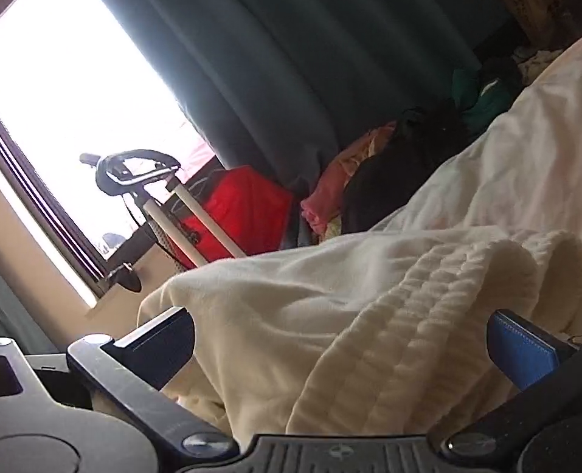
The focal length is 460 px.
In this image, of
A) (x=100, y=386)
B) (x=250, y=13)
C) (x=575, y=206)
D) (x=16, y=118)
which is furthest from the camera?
(x=16, y=118)

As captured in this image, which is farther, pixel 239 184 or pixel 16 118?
pixel 16 118

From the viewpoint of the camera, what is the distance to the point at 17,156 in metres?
1.755

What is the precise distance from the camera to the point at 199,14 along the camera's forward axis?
1.406 m

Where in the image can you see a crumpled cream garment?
(387, 315)

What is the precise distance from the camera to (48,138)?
5.741 feet

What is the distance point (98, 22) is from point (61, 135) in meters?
0.504

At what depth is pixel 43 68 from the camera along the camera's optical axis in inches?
66.33

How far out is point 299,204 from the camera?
1344 mm

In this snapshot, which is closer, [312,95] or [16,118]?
[312,95]

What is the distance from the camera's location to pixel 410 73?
4.626ft

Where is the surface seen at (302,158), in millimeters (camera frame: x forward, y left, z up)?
(1427, -35, 249)

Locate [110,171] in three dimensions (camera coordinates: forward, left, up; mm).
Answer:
(1016, 437, 147)

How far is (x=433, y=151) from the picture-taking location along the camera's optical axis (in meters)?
0.960

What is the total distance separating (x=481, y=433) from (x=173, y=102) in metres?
1.747

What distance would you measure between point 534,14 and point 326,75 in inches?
28.64

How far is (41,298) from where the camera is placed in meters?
1.781

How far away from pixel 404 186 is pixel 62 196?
1510mm
